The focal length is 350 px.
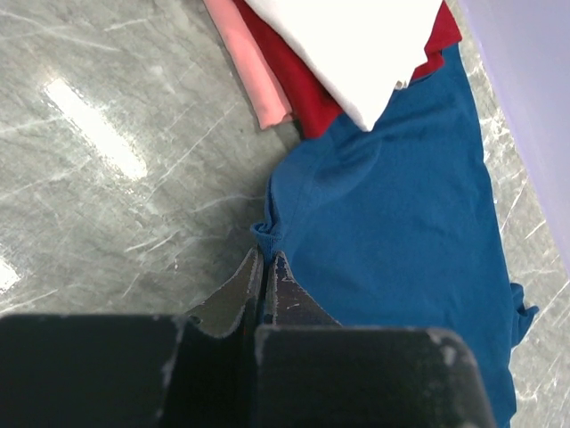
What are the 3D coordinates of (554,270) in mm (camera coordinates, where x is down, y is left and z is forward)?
(91, -455, 579)

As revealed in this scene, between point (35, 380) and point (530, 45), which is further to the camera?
point (530, 45)

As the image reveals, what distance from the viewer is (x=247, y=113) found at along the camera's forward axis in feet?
0.95

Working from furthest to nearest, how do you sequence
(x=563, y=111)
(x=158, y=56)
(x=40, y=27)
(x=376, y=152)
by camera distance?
1. (x=563, y=111)
2. (x=376, y=152)
3. (x=158, y=56)
4. (x=40, y=27)

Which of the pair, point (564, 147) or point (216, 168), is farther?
point (564, 147)

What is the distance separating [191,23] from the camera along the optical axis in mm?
263

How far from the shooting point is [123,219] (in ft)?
0.82

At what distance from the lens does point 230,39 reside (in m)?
0.26

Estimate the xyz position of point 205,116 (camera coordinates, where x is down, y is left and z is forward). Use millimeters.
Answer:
(-78, 62, 273)

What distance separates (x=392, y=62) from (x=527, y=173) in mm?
370

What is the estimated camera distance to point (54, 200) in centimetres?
22.9

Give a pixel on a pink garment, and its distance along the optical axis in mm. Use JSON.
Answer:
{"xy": [245, 62], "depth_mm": 265}

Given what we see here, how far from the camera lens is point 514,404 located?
1.492 ft

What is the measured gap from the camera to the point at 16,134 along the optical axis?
0.710 feet

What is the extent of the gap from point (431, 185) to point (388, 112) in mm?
101

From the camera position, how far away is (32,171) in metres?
0.22

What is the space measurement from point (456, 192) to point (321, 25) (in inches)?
10.64

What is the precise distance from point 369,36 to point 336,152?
99 millimetres
